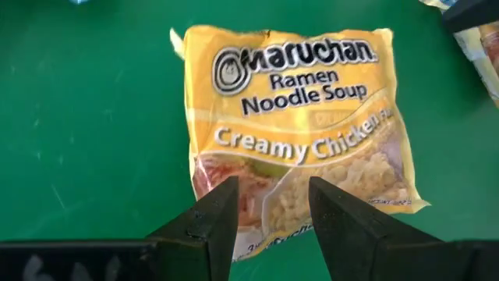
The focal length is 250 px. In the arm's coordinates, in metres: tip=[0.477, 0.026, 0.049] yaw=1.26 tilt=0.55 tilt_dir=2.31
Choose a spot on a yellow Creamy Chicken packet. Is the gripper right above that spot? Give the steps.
Yellow Creamy Chicken packet: at (292, 133)
Going straight down, the gripper lands at: (270, 186)
Offset right in the picture: about 0.010 m
Offset up in the picture: about 0.024 m
Picture right, in the arm's axes = (cos(yaw), sin(yaw)) = (cos(1.26), sin(1.26)) = (0.306, 0.952)
Picture up, in the arm's axes = (-sin(yaw), cos(yaw)) = (-0.952, 0.306)
Move = offset right * picture right + offset up * picture up = 0.010 * (0.306, 0.952) + 0.024 * (-0.952, 0.306) = (-0.020, 0.017) m
New position = tip + move = (0.477, 0.026) + (-0.020, 0.017) = (0.457, 0.043) m
Distance to move = sqrt((-0.020)^2 + 0.017^2) = 0.026 m
Lined up (within 0.02 m)? 0.026 >= 0.02, so no
